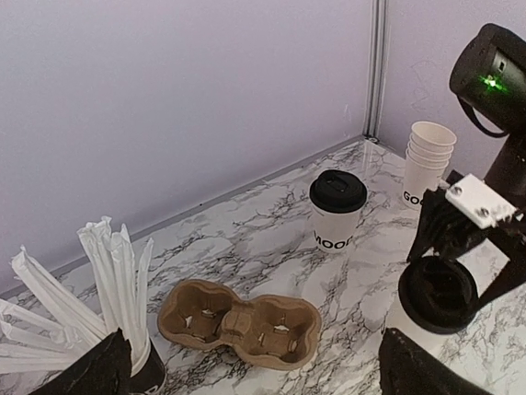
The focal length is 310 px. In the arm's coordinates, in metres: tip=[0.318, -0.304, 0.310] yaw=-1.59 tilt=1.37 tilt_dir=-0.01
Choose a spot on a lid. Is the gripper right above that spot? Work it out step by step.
Lid: pixel (338, 192)
Spot straight below the gripper: below the picture
Offset right in the picture ≈ 0.115 m
Offset up in the picture ≈ 0.314 m
Picture right, in the arm's axes = (cos(yaw), sin(yaw)) = (cos(-1.59), sin(-1.59)) = (-0.019, -1.000)
Picture up, in the arm's axes = (-sin(yaw), cos(yaw)) = (1.000, -0.019)
Move = offset right * picture right + offset up * picture up = 0.115 * (-0.019, -1.000) + 0.314 * (1.000, -0.019) = (0.312, -0.121) m
Goal = tip + move = (0.318, -0.304) + (0.312, -0.121) = (0.630, -0.425) m
Length of the move = sqrt(0.312^2 + (-0.121)^2) = 0.335 m
Lined up (within 0.02 m)? 0.335 >= 0.02, so no
